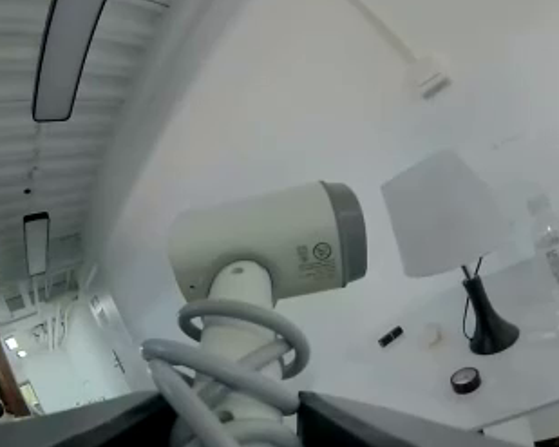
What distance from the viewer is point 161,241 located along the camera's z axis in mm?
1743

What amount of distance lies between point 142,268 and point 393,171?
194.6 cm

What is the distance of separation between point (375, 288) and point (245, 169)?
2.424 ft

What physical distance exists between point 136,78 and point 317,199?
203.0 centimetres

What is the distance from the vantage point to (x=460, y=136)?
73.6cm

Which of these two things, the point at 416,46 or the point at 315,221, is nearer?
the point at 315,221

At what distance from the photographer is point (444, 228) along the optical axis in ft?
1.317

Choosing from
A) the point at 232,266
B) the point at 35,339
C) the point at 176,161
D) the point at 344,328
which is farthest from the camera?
the point at 35,339

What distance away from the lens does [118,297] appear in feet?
8.227

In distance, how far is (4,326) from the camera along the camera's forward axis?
320.3cm

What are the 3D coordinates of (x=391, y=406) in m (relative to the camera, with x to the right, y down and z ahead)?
(0.225, 0.340, 0.442)

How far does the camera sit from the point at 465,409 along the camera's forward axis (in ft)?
1.087

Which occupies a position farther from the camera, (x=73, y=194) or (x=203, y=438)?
(x=73, y=194)

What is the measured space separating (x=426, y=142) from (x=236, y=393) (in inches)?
35.50

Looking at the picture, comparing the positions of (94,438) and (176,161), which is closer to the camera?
(94,438)

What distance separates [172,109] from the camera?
4.765ft

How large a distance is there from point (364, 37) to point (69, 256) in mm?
3829

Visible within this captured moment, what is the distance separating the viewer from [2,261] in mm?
2352

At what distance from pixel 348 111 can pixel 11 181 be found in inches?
100.26

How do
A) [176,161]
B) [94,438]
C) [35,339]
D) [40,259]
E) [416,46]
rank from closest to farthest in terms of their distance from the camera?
[94,438], [416,46], [176,161], [40,259], [35,339]

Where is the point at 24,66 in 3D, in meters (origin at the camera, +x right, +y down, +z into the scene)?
(-1.409, -0.976, 1.093)

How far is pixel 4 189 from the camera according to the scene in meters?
1.667

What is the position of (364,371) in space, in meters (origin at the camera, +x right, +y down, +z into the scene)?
(0.225, 0.369, 0.626)
